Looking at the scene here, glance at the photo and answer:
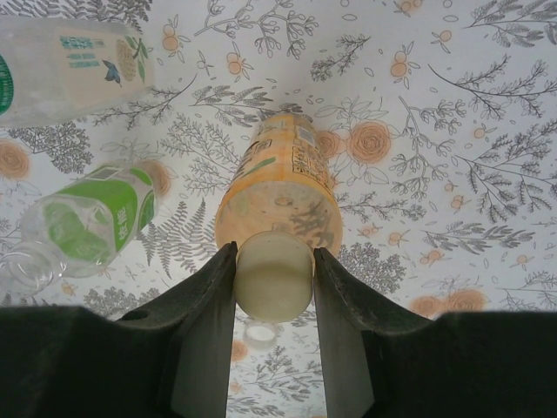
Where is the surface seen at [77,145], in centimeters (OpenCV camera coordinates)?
(-20.0, -6.1, 33.5)

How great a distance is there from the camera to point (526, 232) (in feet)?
1.115

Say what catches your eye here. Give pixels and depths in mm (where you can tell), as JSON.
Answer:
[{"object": "pale round plastic cap", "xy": [274, 283], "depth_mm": 129}, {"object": "amber-yellow transparent plastic bottle", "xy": [278, 187]}]

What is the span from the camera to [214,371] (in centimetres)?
9.1

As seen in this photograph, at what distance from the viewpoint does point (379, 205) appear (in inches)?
13.33

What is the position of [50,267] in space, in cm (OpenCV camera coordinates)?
(-14.7, 3.8, 21.7)

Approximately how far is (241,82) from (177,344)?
0.276 meters

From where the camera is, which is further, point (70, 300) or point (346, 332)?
point (70, 300)

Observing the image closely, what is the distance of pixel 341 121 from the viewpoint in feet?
1.010

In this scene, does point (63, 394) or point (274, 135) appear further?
point (274, 135)

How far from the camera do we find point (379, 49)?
0.924 feet

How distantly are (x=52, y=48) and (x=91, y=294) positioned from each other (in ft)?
1.043

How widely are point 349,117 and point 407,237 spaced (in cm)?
13.9

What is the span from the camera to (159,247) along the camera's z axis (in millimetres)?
377

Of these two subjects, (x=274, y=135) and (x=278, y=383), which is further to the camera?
(x=278, y=383)

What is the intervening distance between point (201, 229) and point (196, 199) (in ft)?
0.112

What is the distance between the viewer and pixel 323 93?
0.299 m

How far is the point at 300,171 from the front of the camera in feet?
0.561
